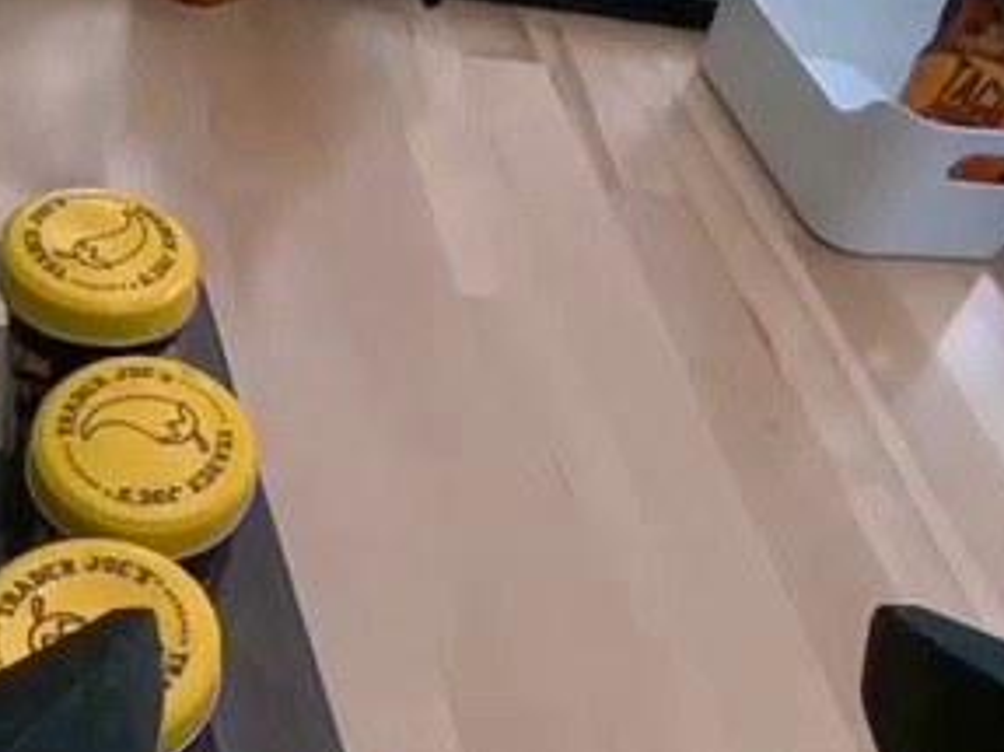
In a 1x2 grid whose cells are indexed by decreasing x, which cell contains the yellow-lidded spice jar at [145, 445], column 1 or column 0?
column 1

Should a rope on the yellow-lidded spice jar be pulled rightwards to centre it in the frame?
yes

